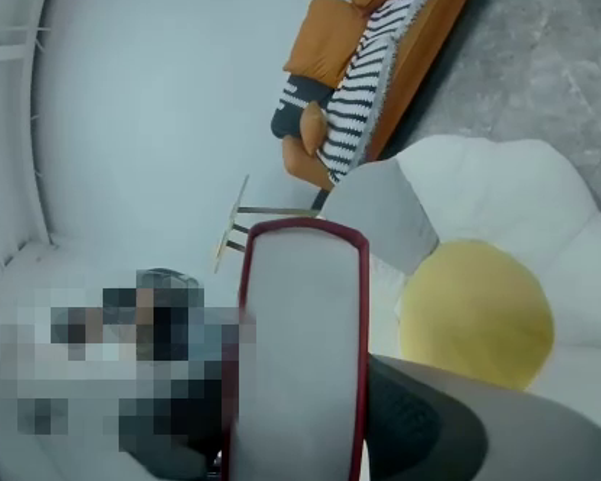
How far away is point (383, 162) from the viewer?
565 mm

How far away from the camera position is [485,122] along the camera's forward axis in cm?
61.9

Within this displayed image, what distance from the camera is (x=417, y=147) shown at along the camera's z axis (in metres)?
0.494

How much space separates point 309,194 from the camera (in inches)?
71.85

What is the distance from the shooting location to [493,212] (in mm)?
347

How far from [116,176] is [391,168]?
80.72 inches

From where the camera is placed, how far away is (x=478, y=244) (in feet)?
1.304

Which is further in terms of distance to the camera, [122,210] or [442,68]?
[122,210]

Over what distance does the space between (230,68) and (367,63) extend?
0.894 m

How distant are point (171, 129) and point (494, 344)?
1.942 m

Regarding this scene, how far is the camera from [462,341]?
33.8 centimetres

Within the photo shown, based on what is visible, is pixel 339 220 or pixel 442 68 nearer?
pixel 339 220

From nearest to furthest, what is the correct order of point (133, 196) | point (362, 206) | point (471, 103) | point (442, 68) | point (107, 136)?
1. point (362, 206)
2. point (471, 103)
3. point (442, 68)
4. point (107, 136)
5. point (133, 196)

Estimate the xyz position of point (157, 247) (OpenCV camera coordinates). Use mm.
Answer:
(-1421, 59, 1940)

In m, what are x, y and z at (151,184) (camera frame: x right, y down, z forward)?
(-1.235, -0.469, 1.583)

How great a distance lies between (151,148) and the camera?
4.652 feet

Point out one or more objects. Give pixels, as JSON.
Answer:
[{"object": "seat", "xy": [520, 191]}]

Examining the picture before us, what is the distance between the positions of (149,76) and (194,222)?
1.217 metres
